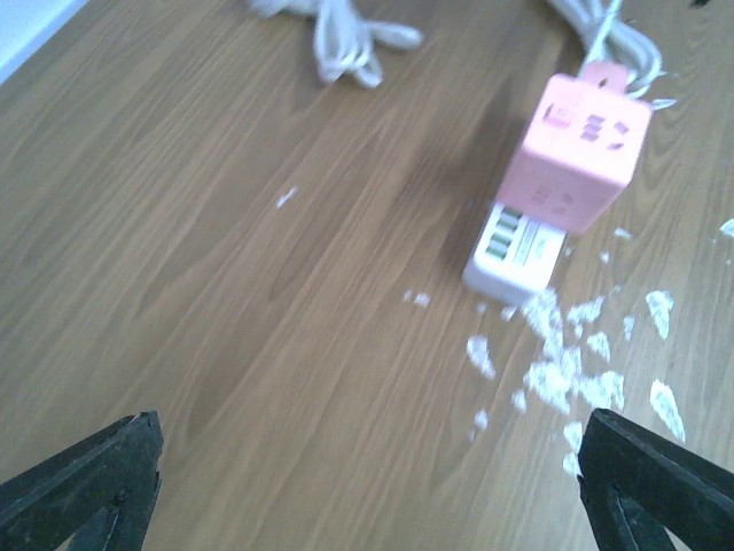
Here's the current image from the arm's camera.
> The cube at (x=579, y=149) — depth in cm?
About 24 centimetres.
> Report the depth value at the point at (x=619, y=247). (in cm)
About 32 centimetres.
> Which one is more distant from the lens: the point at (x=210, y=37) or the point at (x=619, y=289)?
The point at (x=210, y=37).
